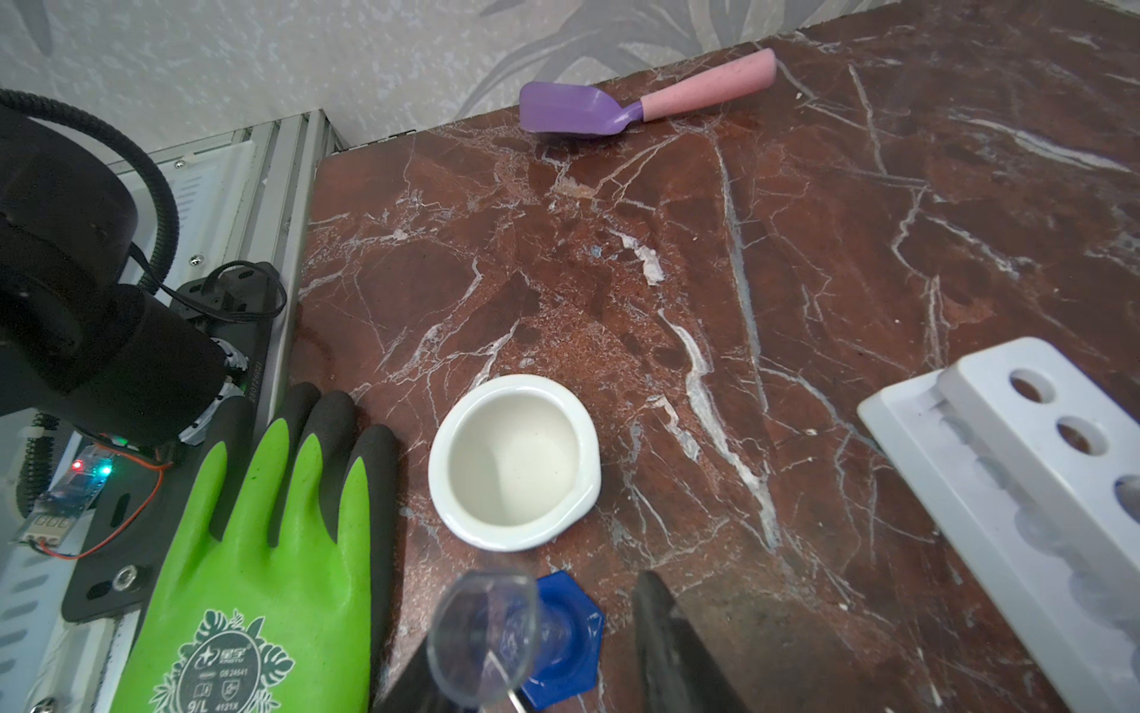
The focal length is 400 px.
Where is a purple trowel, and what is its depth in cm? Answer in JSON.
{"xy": [579, 110], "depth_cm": 32.8}
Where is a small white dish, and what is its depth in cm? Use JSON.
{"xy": [512, 461], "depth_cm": 19.7}
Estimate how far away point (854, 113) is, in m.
0.31
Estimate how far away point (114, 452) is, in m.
0.20
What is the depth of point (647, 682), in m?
0.08
